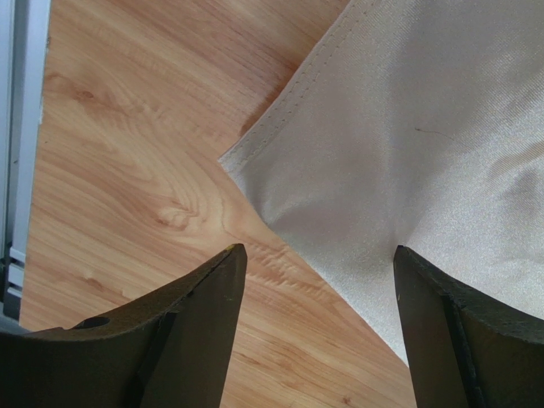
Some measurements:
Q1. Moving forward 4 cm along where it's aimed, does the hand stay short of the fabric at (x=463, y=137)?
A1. No

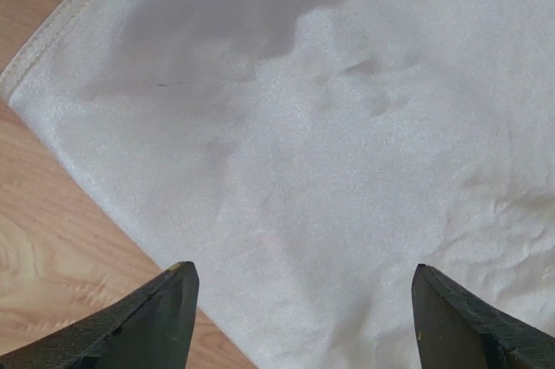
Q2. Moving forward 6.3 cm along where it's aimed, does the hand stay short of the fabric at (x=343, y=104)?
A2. Yes

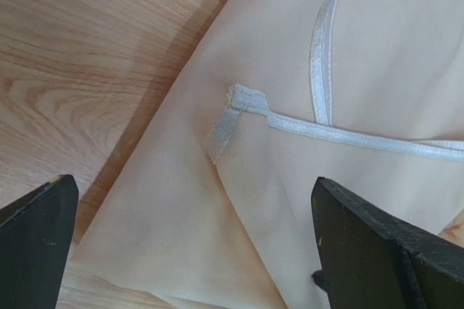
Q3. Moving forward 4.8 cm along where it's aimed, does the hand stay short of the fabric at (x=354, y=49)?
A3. Yes

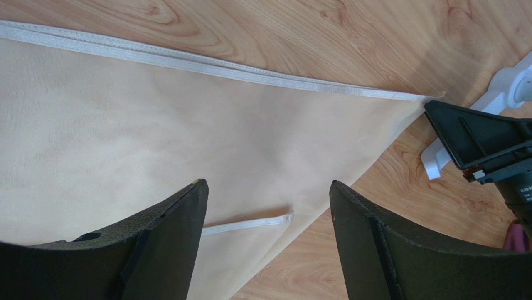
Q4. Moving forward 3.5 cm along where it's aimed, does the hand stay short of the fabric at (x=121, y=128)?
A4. Yes

